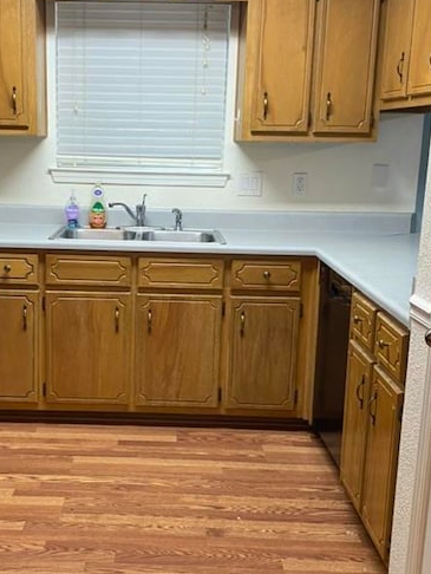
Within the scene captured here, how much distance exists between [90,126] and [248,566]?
2.43 metres

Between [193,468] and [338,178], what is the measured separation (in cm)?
179

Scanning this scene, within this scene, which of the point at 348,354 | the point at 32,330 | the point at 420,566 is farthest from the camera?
the point at 32,330

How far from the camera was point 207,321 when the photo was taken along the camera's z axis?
11.0 ft

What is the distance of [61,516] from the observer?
2.55m

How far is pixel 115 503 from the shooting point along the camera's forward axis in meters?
2.67

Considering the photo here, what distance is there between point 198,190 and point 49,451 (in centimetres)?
161

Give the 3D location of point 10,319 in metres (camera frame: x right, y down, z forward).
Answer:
(-0.99, 0.16, 3.26)

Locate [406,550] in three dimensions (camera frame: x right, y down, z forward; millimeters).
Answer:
(531, 738, 1981)

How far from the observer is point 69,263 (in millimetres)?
3233

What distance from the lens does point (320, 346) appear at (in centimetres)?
322

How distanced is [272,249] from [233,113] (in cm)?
93

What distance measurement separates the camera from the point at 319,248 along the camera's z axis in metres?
3.32

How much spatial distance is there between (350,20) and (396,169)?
86cm

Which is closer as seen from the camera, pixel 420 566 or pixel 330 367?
pixel 420 566

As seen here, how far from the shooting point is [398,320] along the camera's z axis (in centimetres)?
215

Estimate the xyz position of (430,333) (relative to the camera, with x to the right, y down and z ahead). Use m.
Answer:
(0.52, 0.11, 1.75)

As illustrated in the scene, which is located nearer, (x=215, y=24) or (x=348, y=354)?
(x=348, y=354)

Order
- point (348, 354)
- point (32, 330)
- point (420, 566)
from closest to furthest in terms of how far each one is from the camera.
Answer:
point (420, 566) → point (348, 354) → point (32, 330)

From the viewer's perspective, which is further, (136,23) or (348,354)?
(136,23)

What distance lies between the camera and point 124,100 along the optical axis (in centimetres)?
374

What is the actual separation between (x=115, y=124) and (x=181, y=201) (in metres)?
0.55

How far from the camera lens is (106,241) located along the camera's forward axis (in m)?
3.44
